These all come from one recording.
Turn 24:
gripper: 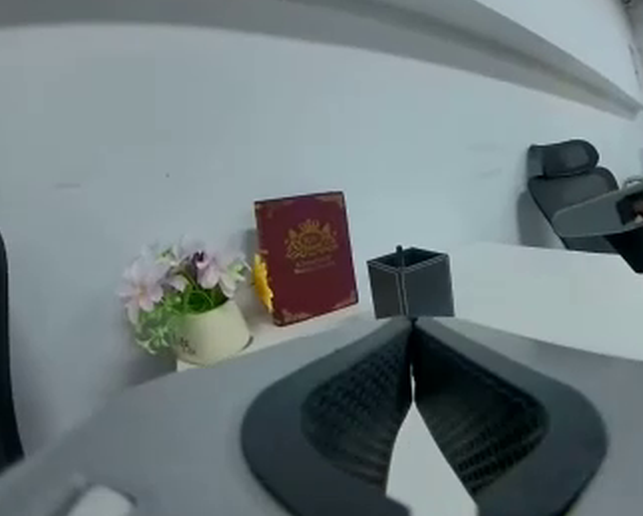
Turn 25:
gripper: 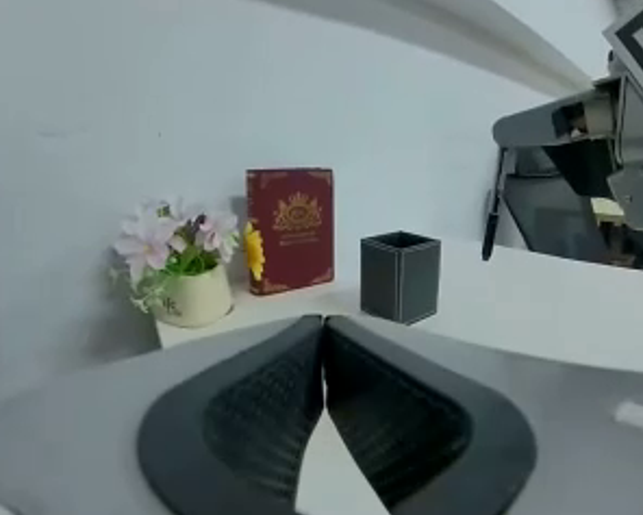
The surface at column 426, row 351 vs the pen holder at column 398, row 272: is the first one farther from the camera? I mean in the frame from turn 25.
no
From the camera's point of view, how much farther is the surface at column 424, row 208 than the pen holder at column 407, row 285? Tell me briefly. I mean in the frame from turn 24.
39.7 centimetres, approximately.
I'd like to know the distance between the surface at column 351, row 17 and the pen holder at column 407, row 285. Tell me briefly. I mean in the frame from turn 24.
~65.7 centimetres
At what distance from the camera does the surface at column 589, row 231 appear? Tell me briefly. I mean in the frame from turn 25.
Around 117.2 centimetres.
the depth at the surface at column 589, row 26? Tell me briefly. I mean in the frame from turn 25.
153.3 centimetres, roughly.
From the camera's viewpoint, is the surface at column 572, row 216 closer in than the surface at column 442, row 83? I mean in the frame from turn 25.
no
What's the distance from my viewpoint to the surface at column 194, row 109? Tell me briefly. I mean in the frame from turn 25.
51.5 centimetres or so.
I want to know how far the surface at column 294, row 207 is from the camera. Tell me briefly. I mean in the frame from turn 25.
Roughly 58.3 centimetres.
